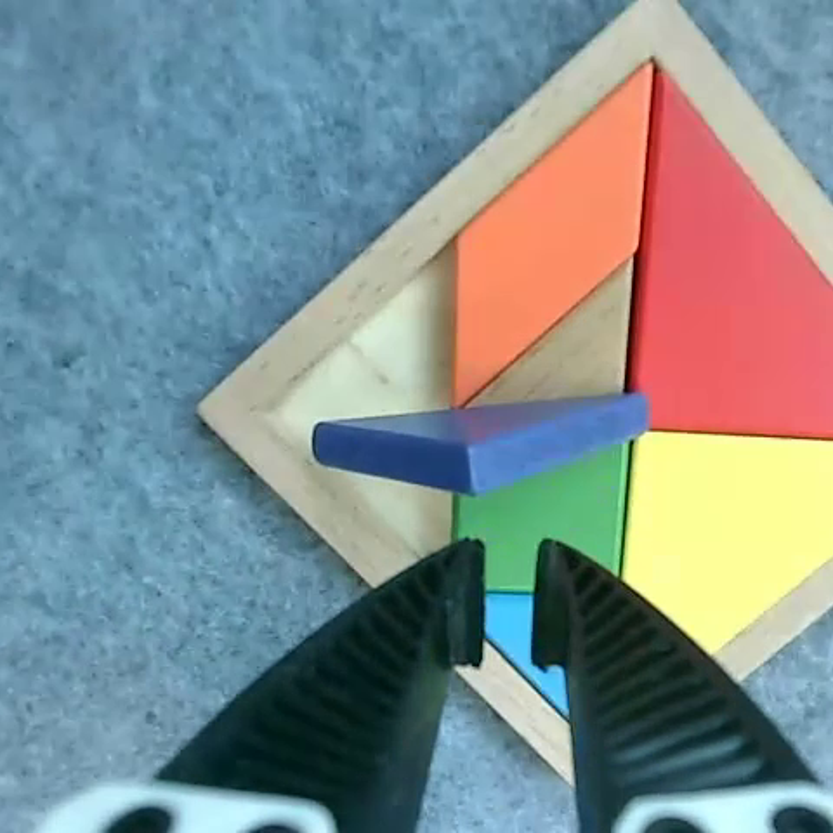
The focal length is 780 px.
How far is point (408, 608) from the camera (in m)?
0.106
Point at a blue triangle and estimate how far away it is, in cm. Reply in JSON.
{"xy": [507, 608], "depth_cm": 16.2}
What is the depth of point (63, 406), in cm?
15.8
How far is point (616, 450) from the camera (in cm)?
15.7
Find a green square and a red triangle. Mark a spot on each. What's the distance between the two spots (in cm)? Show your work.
Green square: at (573, 504), depth ≈ 15.8 cm
Red triangle: at (750, 346), depth ≈ 15.5 cm
Gap in the image plane ≈ 4.7 cm
Depth gap = 15.8 − 15.5 = 0.3 cm
Distance = √(gap in the image plane² + depth gap²) = √(4.7² + 0.3²) = 4.7 cm
